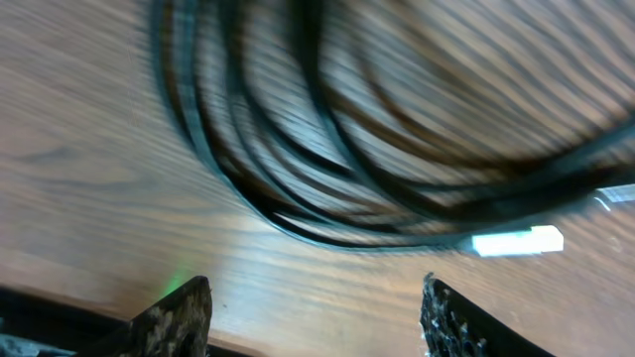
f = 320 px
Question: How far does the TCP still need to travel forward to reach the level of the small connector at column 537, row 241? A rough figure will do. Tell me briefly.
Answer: Still 3 centimeters.

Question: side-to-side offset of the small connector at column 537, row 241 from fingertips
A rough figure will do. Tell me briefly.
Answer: Estimate: 9 centimeters to the right.

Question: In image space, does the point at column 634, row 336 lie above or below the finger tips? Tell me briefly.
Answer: The point at column 634, row 336 appears below the finger tips in the 2D image.

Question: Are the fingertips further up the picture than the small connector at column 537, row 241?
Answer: No.

